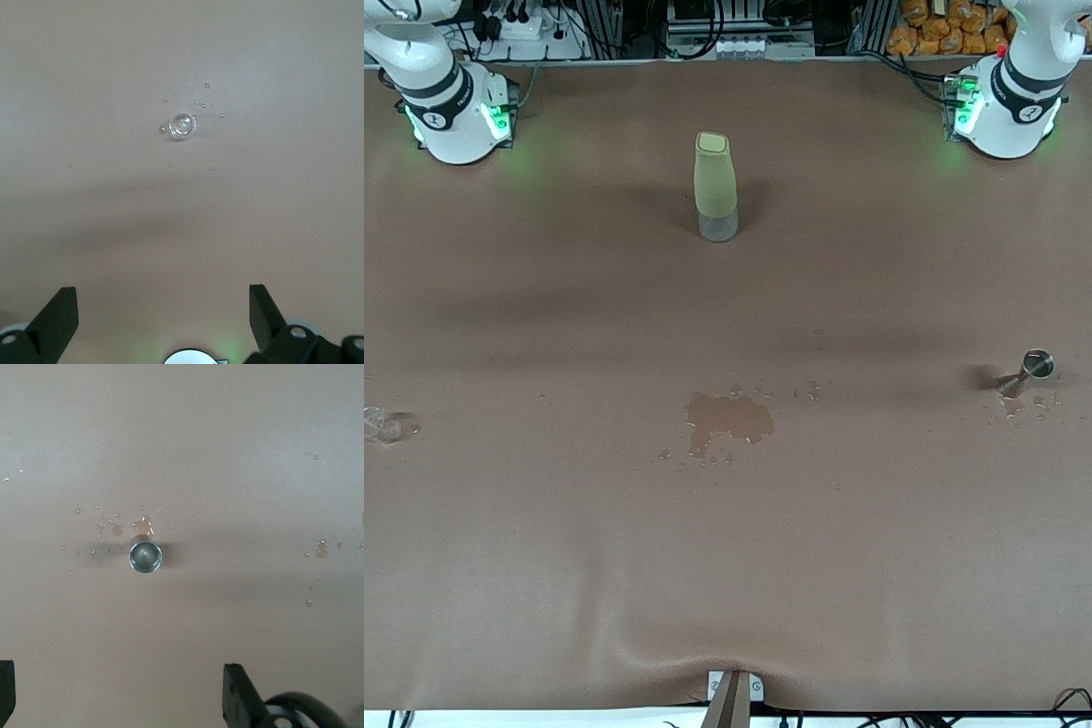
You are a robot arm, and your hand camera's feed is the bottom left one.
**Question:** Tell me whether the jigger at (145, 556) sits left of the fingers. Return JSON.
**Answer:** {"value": false}

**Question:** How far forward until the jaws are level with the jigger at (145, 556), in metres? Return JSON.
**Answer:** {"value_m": 0.36}

